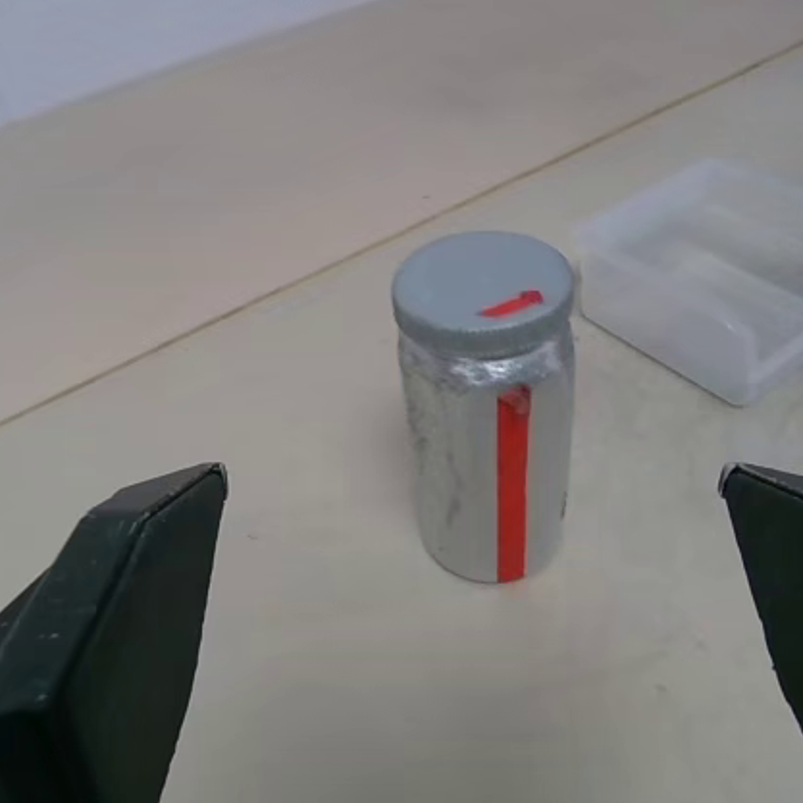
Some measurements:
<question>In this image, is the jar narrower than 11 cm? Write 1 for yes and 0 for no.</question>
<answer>1</answer>
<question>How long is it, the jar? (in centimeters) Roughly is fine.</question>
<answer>10 cm</answer>
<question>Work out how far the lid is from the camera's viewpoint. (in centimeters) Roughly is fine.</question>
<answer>19 cm</answer>
